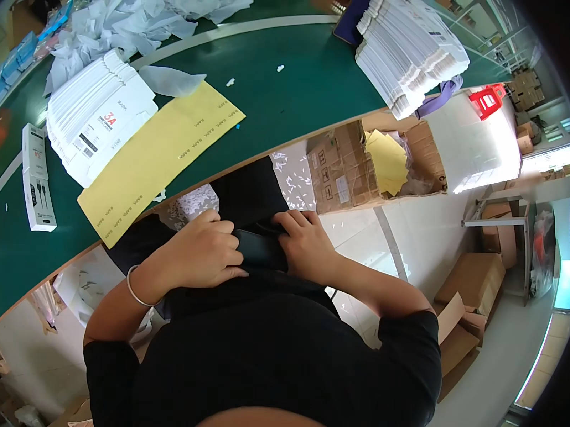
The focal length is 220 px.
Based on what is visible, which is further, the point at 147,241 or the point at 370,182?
the point at 370,182

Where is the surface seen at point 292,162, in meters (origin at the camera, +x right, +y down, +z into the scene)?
(0.042, -0.268, 1.144)

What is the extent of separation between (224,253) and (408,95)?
46.7 centimetres

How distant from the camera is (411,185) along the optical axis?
87.0 centimetres

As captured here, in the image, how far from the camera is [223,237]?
0.291 metres

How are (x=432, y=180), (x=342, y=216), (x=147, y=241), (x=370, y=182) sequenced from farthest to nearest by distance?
1. (x=342, y=216)
2. (x=432, y=180)
3. (x=370, y=182)
4. (x=147, y=241)

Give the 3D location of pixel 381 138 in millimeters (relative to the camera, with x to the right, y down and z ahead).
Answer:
(442, -336, 878)

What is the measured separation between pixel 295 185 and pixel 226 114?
81.5cm

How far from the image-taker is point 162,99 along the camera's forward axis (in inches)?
11.77

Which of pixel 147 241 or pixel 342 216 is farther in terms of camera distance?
pixel 342 216

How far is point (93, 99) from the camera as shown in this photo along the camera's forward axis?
216 mm

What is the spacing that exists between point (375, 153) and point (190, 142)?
2.747ft

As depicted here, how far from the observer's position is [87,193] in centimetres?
25.8

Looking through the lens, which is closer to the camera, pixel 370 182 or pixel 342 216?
pixel 370 182

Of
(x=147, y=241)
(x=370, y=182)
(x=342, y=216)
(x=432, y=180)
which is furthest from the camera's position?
(x=342, y=216)

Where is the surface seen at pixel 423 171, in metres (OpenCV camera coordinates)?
(0.646, -0.195, 0.845)

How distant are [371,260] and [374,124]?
0.756 m

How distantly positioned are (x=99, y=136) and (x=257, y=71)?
0.311 metres

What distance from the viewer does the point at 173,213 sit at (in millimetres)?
972

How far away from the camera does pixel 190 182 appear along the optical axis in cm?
31.2

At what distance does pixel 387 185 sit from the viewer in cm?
91.2

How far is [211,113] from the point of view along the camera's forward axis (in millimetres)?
325

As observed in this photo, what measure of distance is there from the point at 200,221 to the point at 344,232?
1.013 meters
